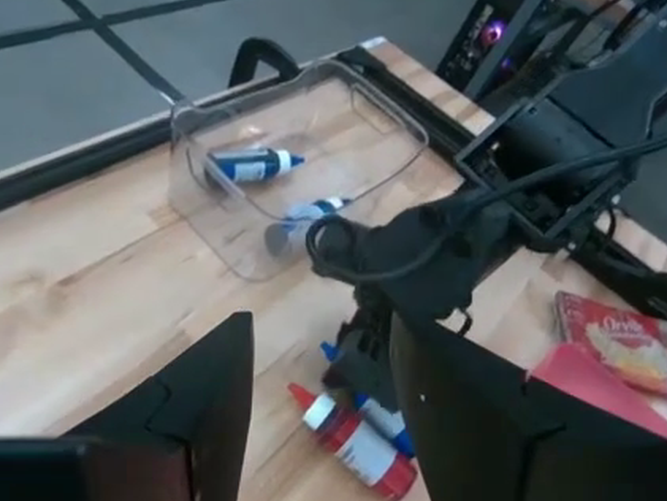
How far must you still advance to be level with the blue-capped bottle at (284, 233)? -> roughly 14.9 inches
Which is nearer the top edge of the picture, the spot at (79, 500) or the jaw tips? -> the jaw tips
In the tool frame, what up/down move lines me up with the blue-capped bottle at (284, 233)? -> down: 4.3 inches
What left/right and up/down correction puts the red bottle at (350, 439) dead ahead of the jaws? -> right: 1.7 inches, down: 9.1 inches
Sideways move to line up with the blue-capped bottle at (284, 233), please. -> left: 0.4 inches
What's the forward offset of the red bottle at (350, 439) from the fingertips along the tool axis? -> roughly 9.1 inches
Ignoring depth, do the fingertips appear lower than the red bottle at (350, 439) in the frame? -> no
